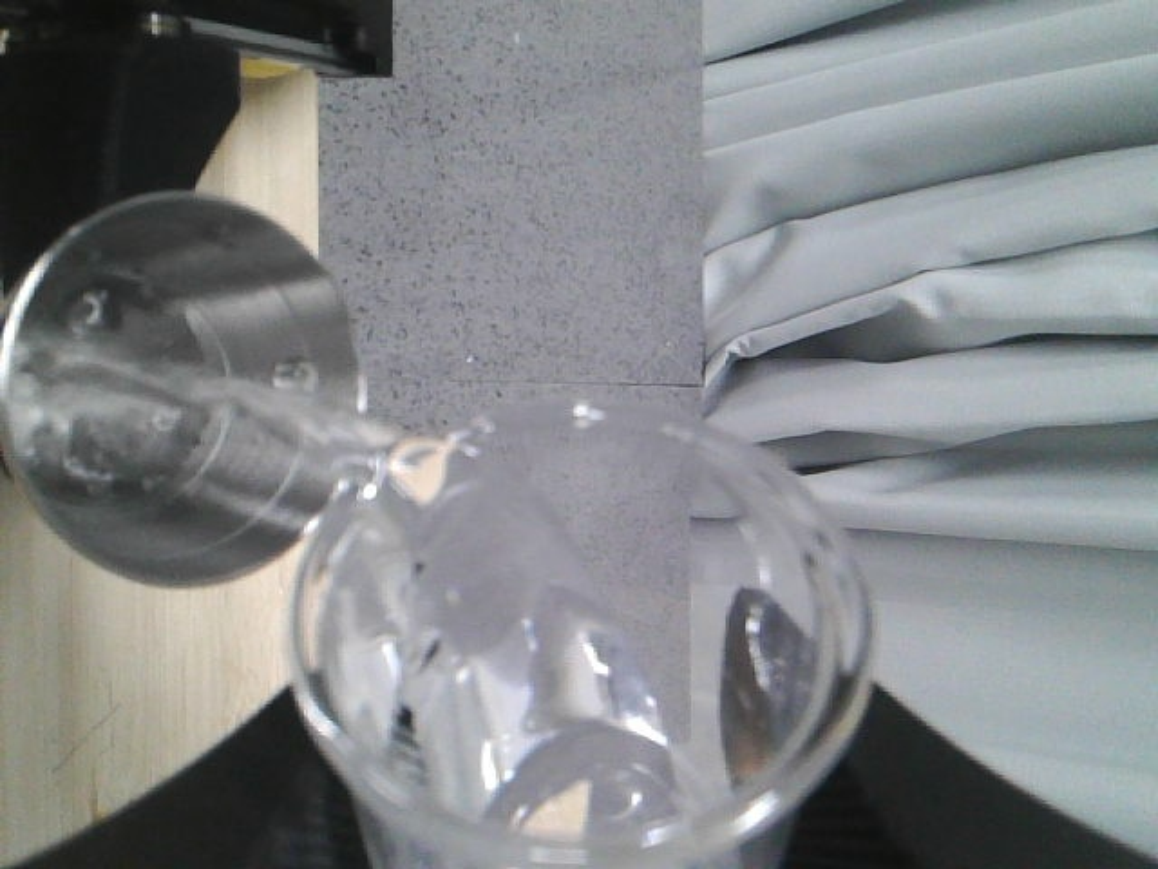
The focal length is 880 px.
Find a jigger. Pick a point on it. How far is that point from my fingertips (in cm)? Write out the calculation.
Where the fingertips would meet: pixel (591, 656), depth ≈ 11.7 cm
Jigger: pixel (187, 281), depth ≈ 11.3 cm
Ahead = object depth − fingertip depth = 11.3 − 11.7 = -0.4 cm
Right of the fingertips ≈ -5.1 cm
Down from the fingertips ≈ -4.9 cm
Straight-line distance = √(ahead² + right² + down²) = √((-0.4)² + (-5.1)² + (-4.9)²) = 7.1 cm
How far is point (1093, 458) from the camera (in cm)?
45.5
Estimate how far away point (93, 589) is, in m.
0.221
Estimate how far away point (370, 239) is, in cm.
32.4
